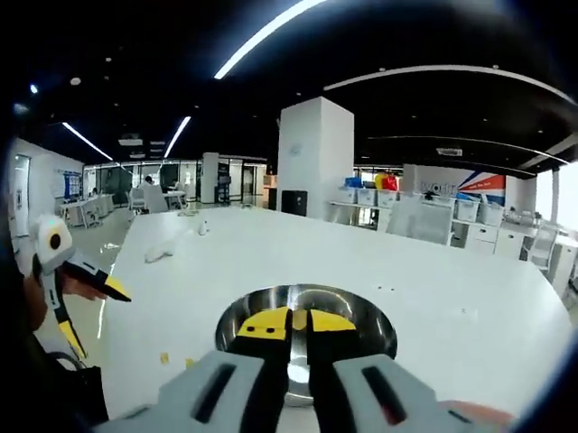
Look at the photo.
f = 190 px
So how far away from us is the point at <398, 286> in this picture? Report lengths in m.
0.426
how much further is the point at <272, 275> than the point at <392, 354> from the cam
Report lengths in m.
0.365
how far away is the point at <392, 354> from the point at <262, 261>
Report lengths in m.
0.505
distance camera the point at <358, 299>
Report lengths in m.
0.240
